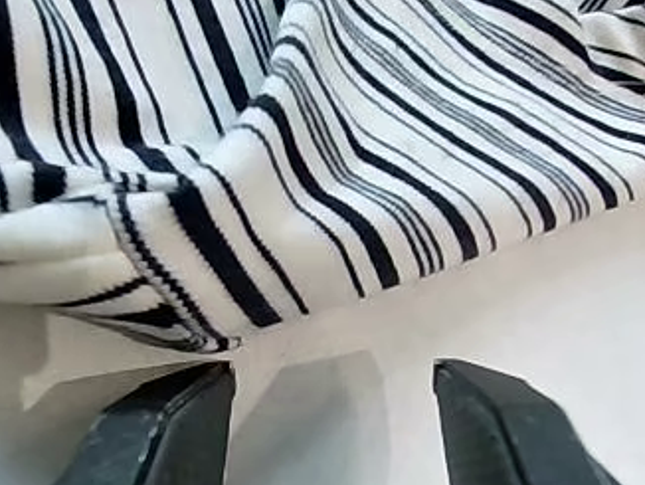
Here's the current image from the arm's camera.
Report the depth value at the spot at (365, 456). -> ~4.3 inches
Find out if the spot at (179, 183) is farther than 1.8 inches from the camera -> yes
Find the distance between the spot at (432, 159) and the camera. -> ~5.0 inches
Of the two, the spot at (311, 416) and the spot at (157, 250), which one is farther back? -> the spot at (311, 416)
How distant is the spot at (311, 416) from the spot at (365, 456)? -> ~0.5 inches
The spot at (327, 153) closer than 8 inches to the lens? -> yes
the spot at (62, 323) further than 1.5 inches from cam -> yes
dist the spot at (432, 159) to the spot at (327, 153)? -> ~1.0 inches
